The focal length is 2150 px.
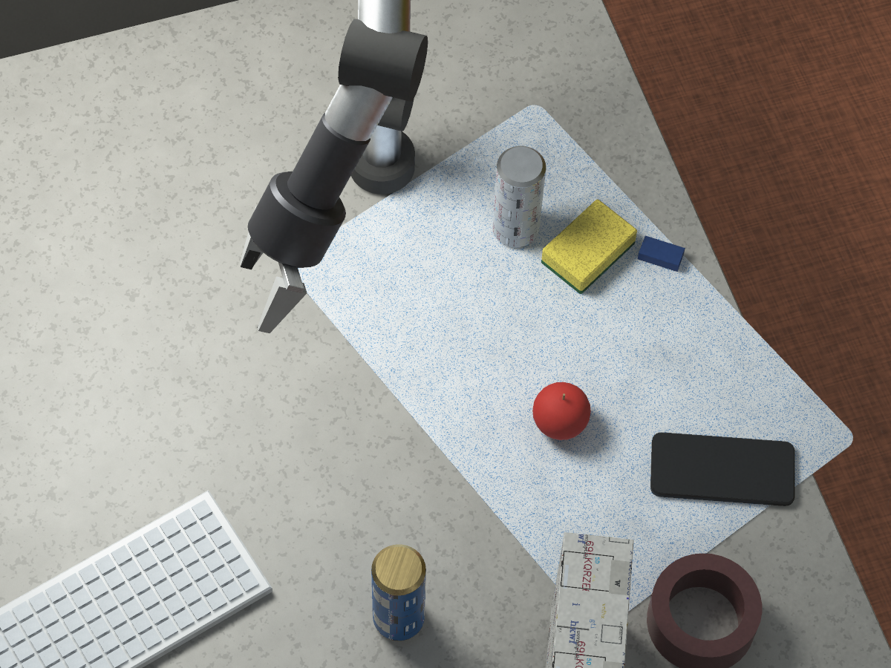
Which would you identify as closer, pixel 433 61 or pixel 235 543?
pixel 235 543

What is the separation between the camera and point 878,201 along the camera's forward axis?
317.2 cm

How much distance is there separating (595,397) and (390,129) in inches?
14.51

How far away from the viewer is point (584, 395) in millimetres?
2276

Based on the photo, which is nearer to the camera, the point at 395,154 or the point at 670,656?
the point at 670,656

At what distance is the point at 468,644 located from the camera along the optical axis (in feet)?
7.189

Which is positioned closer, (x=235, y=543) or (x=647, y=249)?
(x=235, y=543)

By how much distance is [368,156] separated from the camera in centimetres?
241.0

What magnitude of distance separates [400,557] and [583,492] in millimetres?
268

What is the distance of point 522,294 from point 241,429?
347 mm

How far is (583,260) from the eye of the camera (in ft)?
7.787

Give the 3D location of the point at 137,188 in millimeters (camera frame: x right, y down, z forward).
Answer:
(-349, -165, 2443)

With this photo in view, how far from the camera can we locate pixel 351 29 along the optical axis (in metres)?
1.792

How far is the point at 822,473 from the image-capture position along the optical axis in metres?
2.960

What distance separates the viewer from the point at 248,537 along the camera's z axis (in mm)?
2243

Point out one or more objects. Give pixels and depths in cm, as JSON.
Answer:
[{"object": "block", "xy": [661, 253], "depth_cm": 239.7}, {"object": "phone", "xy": [722, 469], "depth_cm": 227.9}]

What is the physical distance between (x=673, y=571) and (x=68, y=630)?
614 mm

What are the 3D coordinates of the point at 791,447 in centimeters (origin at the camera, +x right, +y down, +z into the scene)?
(36.9, 12.1, 229.3)
